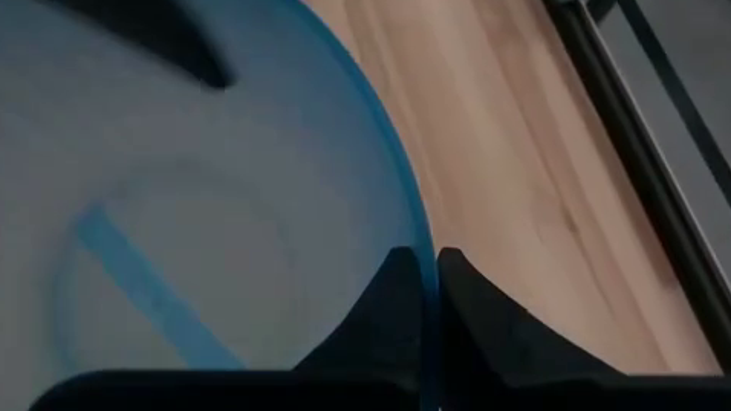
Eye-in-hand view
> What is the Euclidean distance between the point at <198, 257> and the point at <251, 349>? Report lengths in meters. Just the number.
0.034
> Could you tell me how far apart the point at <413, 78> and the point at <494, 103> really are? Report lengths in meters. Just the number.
0.067
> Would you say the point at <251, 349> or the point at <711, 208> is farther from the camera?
point at <711, 208>
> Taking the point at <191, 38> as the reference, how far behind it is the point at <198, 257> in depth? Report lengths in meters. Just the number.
0.064
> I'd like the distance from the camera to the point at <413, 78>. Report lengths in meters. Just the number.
0.389
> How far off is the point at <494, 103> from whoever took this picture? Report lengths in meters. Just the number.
0.392
